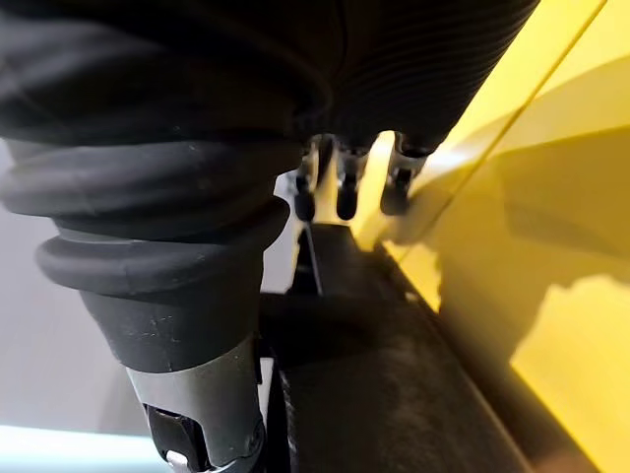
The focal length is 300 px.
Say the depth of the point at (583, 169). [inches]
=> Approximately 3.3 inches.
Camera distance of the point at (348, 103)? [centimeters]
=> Approximately 7.1 centimeters.
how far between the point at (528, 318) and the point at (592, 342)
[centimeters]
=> Approximately 2.0 centimeters.
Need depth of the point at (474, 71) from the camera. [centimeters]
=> Approximately 6.2 centimeters.
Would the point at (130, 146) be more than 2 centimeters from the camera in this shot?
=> Yep.
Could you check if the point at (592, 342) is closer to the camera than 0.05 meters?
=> Nope.
